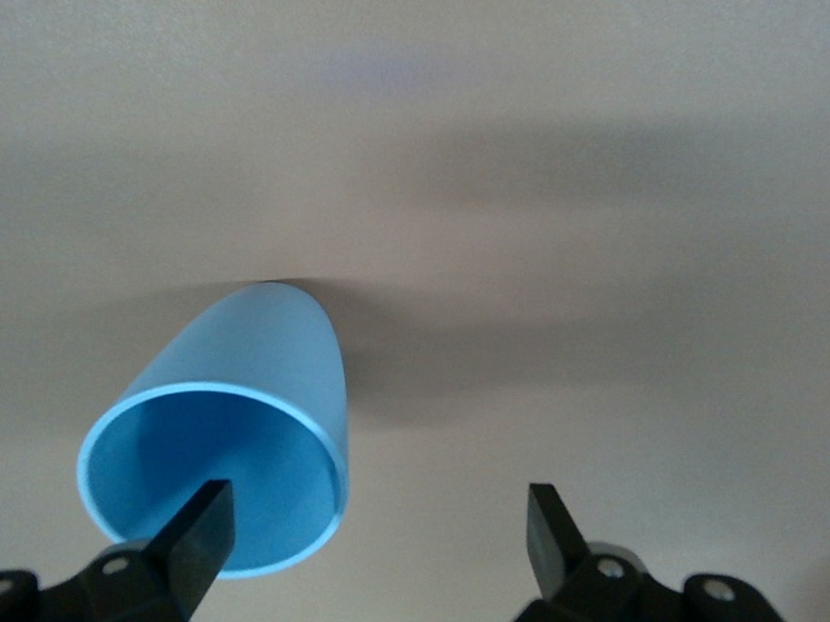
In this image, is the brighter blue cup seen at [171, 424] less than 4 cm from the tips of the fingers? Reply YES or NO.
NO

